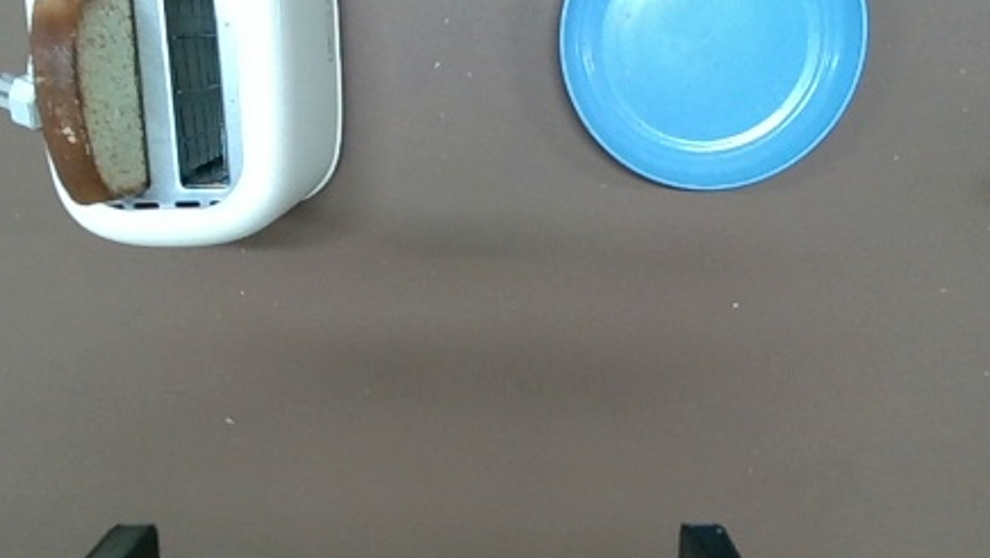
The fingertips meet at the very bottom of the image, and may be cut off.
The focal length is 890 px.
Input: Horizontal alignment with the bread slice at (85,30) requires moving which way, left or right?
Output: left
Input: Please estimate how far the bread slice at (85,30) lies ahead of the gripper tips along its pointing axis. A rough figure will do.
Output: 0.23 m
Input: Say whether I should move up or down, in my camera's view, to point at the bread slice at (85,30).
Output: up
